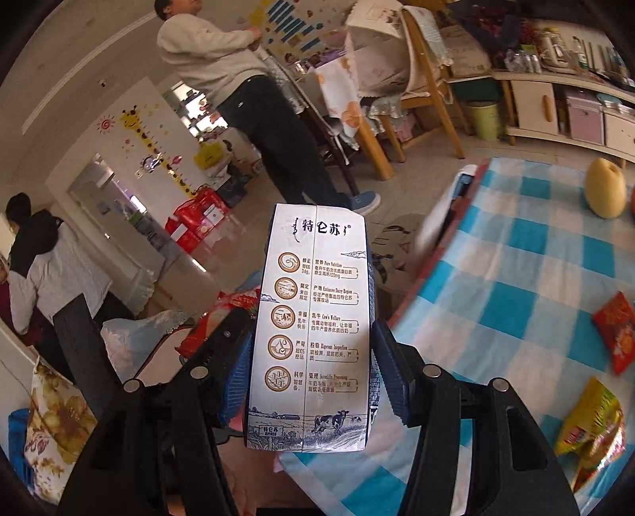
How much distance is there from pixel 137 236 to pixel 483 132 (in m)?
4.326

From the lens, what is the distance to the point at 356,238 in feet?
0.427

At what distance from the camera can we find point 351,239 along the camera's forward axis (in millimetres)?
129

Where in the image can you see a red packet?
(617,332)

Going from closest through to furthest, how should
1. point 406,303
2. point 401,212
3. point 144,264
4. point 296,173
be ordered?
point 406,303 → point 296,173 → point 401,212 → point 144,264

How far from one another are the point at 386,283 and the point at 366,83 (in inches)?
45.47

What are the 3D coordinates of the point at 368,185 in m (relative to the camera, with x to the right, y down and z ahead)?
(0.307, -0.480, 1.457)

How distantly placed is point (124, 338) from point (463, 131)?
216.1cm

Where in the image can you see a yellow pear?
(606, 193)

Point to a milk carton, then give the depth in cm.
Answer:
(314, 318), 10.9 cm

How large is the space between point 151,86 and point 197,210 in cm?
199.3

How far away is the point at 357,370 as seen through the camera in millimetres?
103

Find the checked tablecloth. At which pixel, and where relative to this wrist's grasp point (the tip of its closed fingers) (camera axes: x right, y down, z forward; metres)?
(516, 286), offset (0.219, -0.010, 0.077)

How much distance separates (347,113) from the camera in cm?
111.5

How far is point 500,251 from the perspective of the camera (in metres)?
0.244

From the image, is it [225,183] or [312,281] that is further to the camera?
[225,183]

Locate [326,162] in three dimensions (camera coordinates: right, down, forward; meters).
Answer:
(0.042, -0.625, 1.432)

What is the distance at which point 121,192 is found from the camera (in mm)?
2605

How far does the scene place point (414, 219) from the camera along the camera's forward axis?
2.137 feet

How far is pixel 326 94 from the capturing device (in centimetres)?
101.2

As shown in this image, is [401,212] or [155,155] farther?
[155,155]

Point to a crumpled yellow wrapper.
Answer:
(591, 433)
